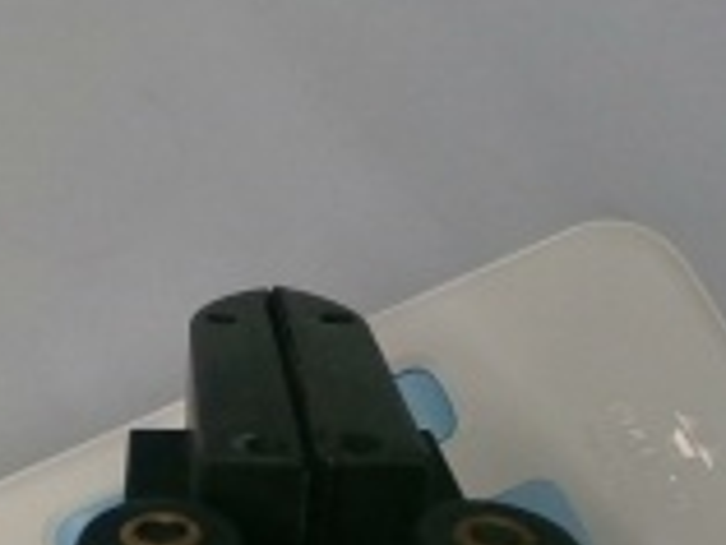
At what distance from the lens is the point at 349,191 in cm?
18.9

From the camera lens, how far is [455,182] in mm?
190

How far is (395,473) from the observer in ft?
0.244

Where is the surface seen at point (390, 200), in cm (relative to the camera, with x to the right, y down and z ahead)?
(0.4, -1.3, 18.8)

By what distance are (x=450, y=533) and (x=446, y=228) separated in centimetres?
11.8

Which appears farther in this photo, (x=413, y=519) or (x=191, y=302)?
(x=191, y=302)

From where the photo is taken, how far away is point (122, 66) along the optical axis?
0.647 ft

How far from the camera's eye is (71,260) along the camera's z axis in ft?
0.600

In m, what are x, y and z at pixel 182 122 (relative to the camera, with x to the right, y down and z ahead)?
(-0.035, -0.029, 0.193)

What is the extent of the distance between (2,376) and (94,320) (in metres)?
0.020

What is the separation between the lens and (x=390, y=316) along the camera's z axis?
6.00 inches

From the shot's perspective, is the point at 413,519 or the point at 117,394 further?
the point at 117,394

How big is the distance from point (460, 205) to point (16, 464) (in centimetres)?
9.2

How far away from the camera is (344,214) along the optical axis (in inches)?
7.38

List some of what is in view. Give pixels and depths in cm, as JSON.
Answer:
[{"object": "power strip", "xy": [668, 413], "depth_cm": 14.9}]

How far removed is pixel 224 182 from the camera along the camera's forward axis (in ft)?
0.620

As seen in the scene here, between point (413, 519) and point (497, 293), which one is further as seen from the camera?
point (497, 293)

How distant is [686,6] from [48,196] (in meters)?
0.125
